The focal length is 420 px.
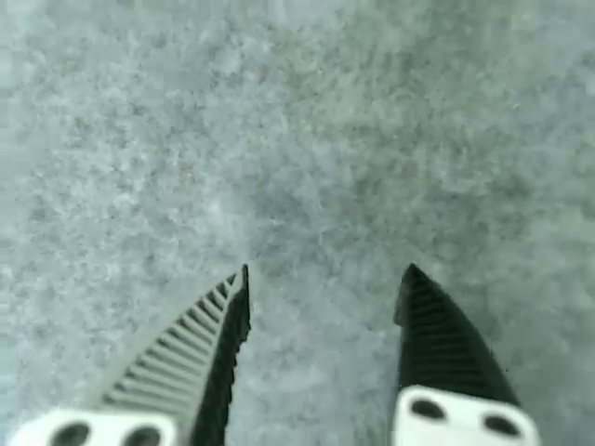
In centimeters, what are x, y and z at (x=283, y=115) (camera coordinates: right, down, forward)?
(-0.4, -3.5, 13.4)

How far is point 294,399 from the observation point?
148 millimetres

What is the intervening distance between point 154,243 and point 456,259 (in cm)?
10.1

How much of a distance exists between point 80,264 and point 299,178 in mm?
79

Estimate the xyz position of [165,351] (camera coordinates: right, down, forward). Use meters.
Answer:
(-0.028, 0.027, 0.090)

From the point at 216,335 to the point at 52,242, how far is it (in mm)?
79

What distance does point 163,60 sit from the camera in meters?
0.131

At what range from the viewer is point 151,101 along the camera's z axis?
0.132 metres

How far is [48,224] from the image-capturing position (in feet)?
0.457

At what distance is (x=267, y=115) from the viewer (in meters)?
0.134

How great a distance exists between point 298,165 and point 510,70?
0.240 ft

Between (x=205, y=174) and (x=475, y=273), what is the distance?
0.096m

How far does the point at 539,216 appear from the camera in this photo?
139 mm

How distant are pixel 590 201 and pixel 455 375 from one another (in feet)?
0.308

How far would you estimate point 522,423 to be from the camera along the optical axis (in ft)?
0.236

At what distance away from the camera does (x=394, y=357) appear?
14.6 centimetres

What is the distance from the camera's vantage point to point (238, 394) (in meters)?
0.147

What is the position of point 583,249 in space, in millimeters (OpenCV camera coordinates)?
(96, 8, 141)
